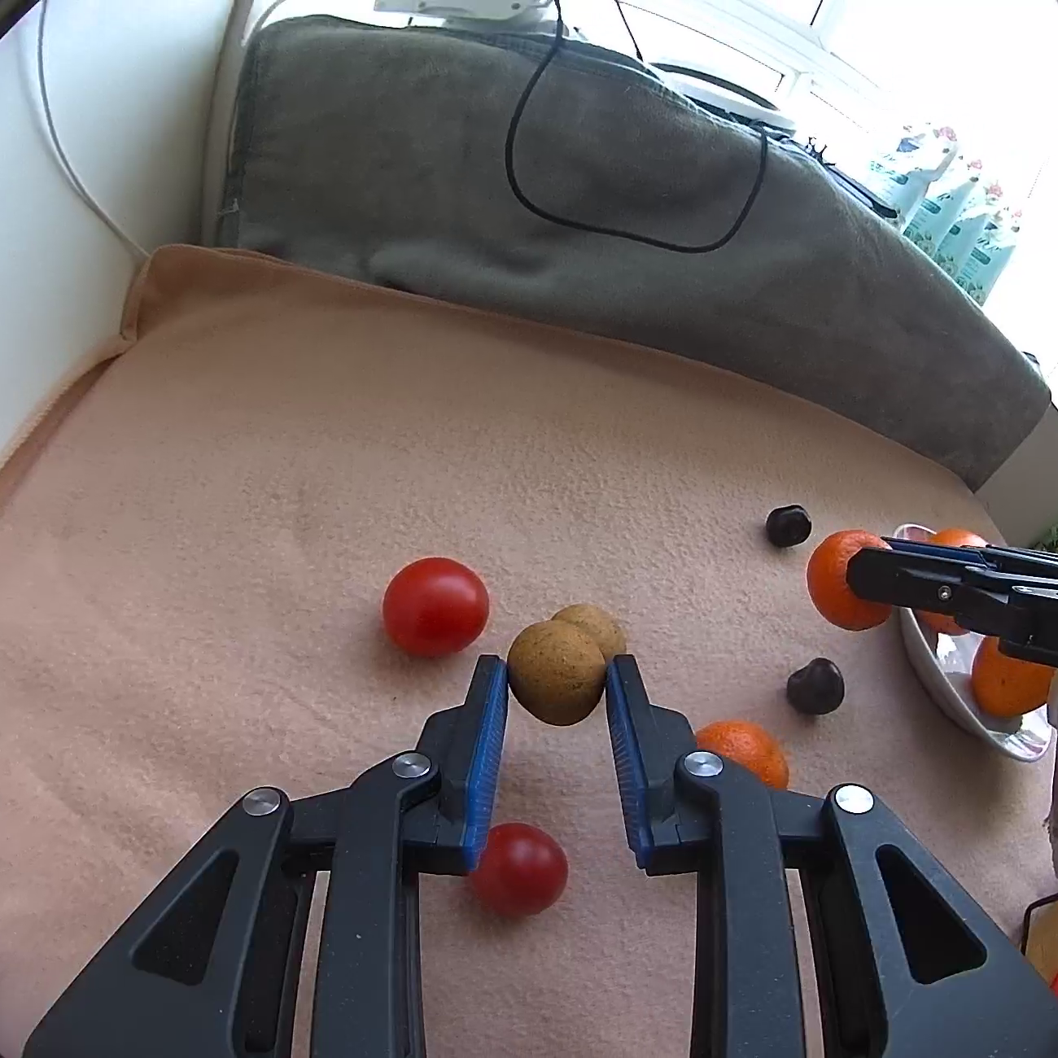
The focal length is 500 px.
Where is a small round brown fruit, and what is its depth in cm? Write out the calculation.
Location: (555, 662)
Endpoints: (514, 640), (597, 702)
Apparent size = √((597 − 514)² + (702 − 640)²) = 104 px
Physical size ≈ 2.6 cm
Depth = focal length × physical size ÷ apparent size = 500 × 2.6 ÷ 104 = 12.5 cm
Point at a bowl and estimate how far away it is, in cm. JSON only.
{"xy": [930, 666], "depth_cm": 18.7}
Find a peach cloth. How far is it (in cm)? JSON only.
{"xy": [152, 630], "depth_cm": 12.1}
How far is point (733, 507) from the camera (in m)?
0.26
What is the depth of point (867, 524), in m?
0.31
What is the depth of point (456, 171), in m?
0.24
